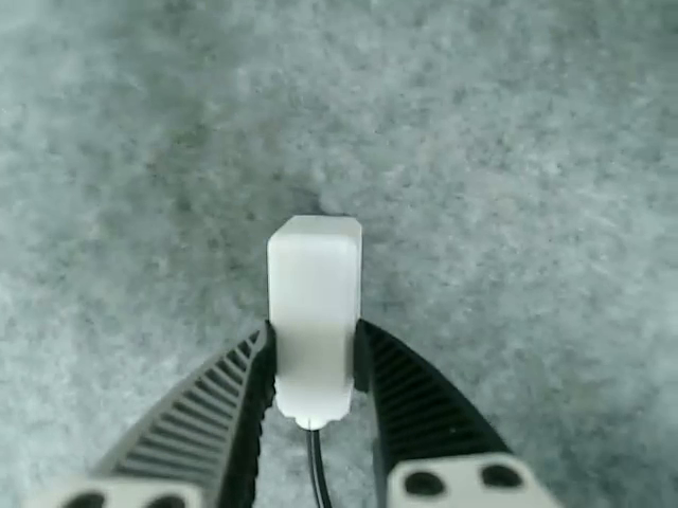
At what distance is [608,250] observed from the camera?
0.414 ft

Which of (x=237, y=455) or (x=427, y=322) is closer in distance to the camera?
(x=237, y=455)

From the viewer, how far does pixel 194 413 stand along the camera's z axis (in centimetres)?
9.1

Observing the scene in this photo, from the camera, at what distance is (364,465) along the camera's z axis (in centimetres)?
15.8

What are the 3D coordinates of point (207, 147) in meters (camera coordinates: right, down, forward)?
(-0.037, -0.031, 0.136)

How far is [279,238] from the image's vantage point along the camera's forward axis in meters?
0.115

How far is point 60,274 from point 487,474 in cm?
14.1

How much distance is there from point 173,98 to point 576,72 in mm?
105

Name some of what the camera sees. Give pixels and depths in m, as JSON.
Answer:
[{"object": "white corded connector", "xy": [314, 279], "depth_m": 0.115}]

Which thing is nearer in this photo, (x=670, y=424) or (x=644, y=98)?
(x=644, y=98)

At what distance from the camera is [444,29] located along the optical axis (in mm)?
117

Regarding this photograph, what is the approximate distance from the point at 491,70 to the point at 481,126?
0.044 feet

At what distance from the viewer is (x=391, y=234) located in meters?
0.134

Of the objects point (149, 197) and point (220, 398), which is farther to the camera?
point (149, 197)

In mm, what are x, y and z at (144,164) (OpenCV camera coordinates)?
(-56, -27, 140)

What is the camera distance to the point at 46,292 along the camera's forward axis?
158 millimetres

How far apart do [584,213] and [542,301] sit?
2.6 cm

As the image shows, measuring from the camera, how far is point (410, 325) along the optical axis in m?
0.141
